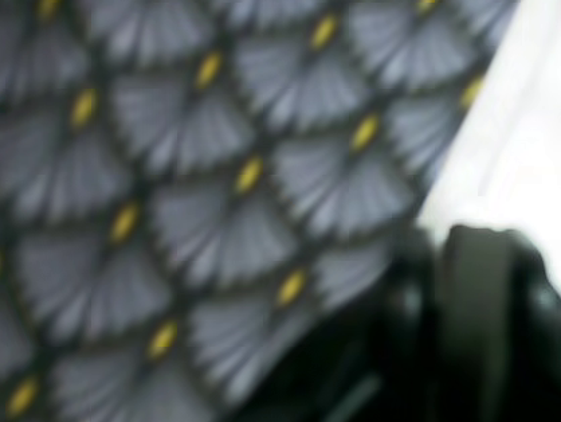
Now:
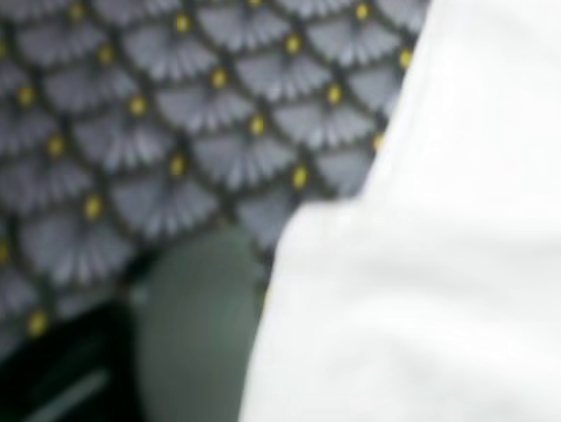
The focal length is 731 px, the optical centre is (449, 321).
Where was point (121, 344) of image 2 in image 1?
on the gripper
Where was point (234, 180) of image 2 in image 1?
out of view
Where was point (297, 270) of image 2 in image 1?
out of view
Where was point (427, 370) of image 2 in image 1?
out of view
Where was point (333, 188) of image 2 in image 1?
out of view
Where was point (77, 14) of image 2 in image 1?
out of view
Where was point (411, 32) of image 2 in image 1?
out of view
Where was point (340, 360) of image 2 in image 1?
out of view
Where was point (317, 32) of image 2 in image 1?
out of view
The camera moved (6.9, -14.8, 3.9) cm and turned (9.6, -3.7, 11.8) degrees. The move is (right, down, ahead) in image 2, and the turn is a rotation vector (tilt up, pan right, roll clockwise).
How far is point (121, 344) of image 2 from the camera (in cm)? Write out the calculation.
Match in image 1: it moves with the camera, so can't triangulate
Estimated depth ~ 7.6 cm
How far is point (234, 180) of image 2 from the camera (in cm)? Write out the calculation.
Match in image 1: out of view, so can't triangulate
Estimated depth ~ 22.4 cm
